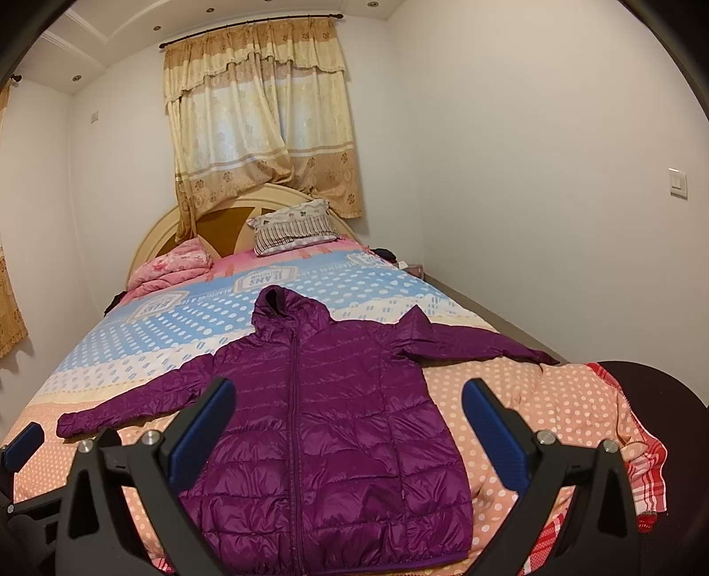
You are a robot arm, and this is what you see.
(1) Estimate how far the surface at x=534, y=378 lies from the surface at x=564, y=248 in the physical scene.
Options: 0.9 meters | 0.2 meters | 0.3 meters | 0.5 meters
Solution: 0.9 meters
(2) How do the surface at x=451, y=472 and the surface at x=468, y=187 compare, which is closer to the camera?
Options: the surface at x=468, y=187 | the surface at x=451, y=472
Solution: the surface at x=451, y=472
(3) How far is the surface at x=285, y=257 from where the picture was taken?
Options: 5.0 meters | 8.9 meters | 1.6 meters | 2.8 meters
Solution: 1.6 meters
